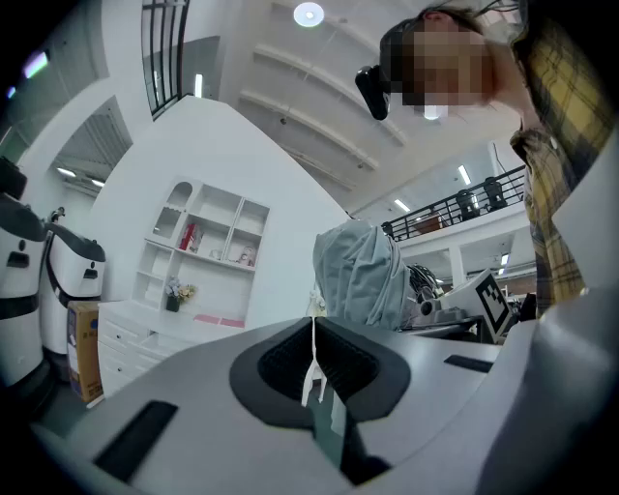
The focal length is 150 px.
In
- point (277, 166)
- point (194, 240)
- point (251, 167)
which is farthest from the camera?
point (277, 166)

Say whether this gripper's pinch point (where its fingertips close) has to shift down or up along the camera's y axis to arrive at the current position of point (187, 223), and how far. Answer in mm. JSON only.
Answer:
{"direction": "up", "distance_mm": 243}

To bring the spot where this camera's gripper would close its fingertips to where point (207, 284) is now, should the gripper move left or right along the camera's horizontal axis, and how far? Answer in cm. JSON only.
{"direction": "left", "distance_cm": 94.3}

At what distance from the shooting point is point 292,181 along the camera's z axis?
76.00 inches

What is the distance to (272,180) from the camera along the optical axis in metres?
1.765

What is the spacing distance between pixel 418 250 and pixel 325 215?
2.872m

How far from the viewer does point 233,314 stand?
3.937ft

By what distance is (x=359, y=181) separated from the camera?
20.654 ft

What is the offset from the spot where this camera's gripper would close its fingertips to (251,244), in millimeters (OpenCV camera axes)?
(-602, -73, 1340)

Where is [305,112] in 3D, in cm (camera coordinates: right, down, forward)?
(-14.9, -456.2, 395.5)

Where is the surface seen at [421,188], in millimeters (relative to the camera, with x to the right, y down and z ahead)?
(4016, -2092, 4305)

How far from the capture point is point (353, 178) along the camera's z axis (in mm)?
6237

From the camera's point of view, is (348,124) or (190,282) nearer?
(190,282)

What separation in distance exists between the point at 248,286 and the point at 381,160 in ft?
21.729

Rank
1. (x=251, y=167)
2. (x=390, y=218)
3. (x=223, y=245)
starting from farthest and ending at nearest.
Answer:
1. (x=390, y=218)
2. (x=251, y=167)
3. (x=223, y=245)

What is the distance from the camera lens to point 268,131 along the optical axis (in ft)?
14.282

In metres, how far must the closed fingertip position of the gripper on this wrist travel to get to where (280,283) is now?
1.480

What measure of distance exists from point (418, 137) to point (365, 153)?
2.123m

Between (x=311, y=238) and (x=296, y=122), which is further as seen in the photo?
(x=296, y=122)

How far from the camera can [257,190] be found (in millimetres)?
1629

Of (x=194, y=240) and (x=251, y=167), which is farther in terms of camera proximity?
(x=251, y=167)

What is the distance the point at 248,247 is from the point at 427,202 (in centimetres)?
605.7

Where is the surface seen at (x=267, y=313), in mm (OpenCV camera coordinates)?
(-425, 686, 1368)

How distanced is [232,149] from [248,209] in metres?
0.957

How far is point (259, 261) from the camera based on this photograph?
1214mm

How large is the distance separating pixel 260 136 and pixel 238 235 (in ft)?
5.353

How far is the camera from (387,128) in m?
3.875
